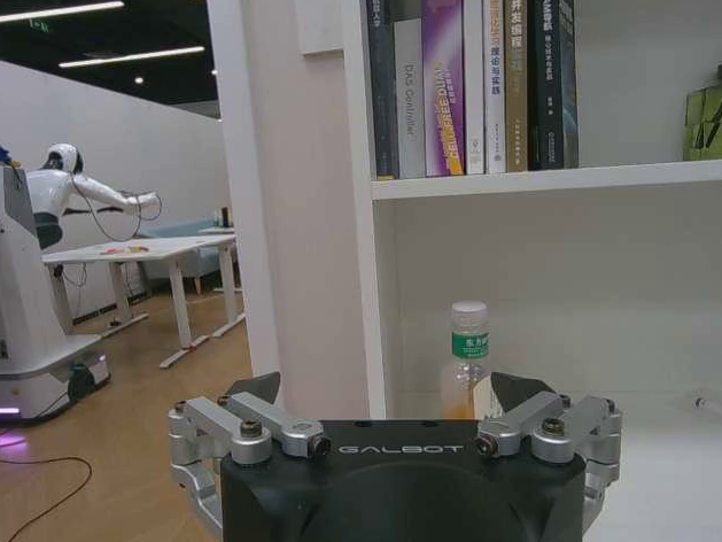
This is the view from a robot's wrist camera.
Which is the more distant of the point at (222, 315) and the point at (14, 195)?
The more distant is the point at (222, 315).

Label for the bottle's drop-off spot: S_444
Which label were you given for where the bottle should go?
S_444

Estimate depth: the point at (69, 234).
Approximately 3.68m.

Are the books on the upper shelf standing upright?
Yes, the books on the upper shelf are standing upright.

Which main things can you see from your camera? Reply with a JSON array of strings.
["gripper", "bookshelf", "books", "bottle", "white robot", "tables", "sofa", "cable", "ceiling lights"]

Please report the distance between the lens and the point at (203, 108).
That's 5.47m.

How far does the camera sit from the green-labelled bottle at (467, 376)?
About 0.50m.

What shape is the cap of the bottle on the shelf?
The bottle's cap is a short cylinder.

